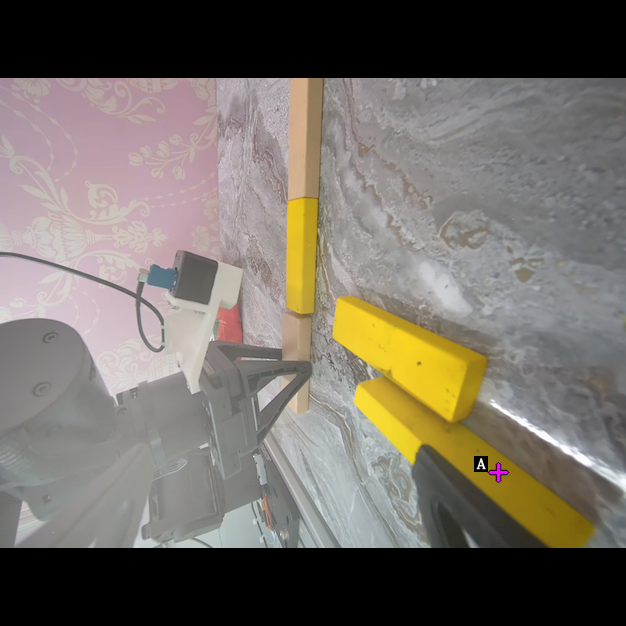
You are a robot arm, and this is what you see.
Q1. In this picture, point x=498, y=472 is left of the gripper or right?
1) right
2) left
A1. 1

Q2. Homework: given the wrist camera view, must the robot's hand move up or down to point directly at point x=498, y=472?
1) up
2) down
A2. 2

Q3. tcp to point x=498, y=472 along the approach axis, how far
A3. 8 millimetres

